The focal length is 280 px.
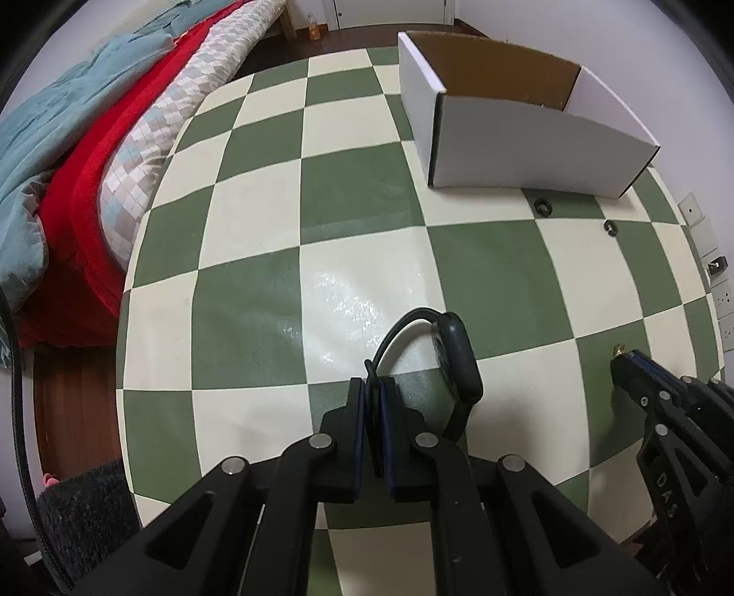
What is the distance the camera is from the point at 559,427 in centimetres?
11.9

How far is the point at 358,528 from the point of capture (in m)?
0.114

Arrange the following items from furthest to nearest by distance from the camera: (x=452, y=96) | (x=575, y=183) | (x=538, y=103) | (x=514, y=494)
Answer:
(x=538, y=103) > (x=575, y=183) > (x=452, y=96) > (x=514, y=494)

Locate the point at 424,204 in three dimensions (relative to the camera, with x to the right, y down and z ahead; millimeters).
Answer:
(34, -67, 164)

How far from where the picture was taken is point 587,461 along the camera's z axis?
0.110 m

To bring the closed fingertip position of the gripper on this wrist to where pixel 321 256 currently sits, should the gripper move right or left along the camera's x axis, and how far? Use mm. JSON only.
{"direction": "left", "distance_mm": 27}

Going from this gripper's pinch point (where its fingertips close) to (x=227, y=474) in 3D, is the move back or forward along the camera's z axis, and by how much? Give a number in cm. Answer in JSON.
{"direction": "back", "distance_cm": 7.5}

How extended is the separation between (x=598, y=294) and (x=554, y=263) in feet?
0.130

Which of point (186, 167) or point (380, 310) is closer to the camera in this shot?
point (380, 310)

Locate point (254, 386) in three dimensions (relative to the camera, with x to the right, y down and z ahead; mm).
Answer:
(-62, 41, 140)

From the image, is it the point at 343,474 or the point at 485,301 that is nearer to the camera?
the point at 343,474

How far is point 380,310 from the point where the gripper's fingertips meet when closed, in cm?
4.0

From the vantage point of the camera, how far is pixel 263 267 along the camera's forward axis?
0.161 meters

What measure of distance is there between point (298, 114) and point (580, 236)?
0.839 ft

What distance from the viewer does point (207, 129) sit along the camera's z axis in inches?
8.75

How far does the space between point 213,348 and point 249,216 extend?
92 mm

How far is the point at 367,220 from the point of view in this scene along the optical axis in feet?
0.538

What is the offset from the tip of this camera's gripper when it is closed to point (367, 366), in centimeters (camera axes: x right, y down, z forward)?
(-0.1, -0.8, 0.4)

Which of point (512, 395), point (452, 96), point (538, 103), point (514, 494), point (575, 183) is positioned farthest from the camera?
point (538, 103)

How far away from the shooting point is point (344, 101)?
8.22 inches

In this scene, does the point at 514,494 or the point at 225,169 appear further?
the point at 225,169

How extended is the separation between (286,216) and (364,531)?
0.631 feet

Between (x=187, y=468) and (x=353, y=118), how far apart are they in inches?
11.32

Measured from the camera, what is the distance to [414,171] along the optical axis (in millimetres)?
173

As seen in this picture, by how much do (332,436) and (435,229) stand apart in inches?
5.05

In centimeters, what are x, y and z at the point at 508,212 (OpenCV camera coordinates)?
(9.0, -6.5, 15.9)

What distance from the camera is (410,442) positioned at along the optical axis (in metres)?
0.074
